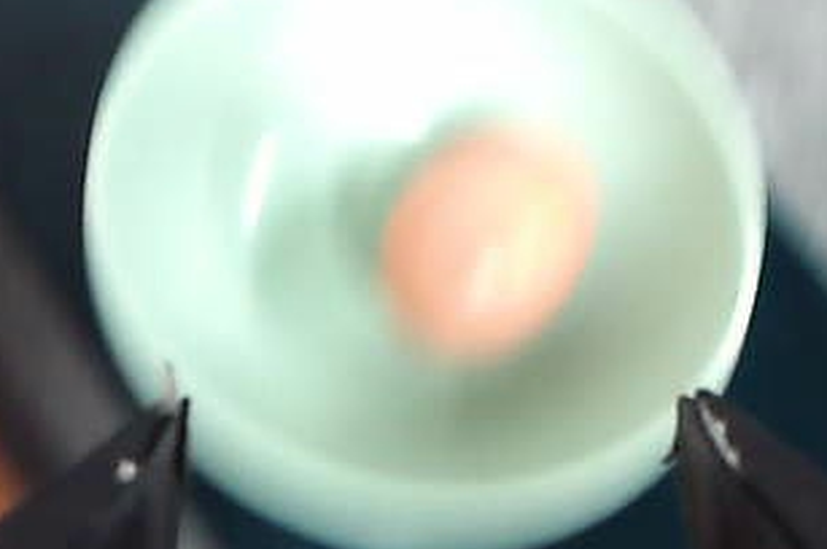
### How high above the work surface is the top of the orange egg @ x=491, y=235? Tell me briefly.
It reaches 17 millimeters.

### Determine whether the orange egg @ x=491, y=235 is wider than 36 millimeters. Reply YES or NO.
YES

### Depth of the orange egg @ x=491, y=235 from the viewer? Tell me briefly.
Around 304 millimeters.

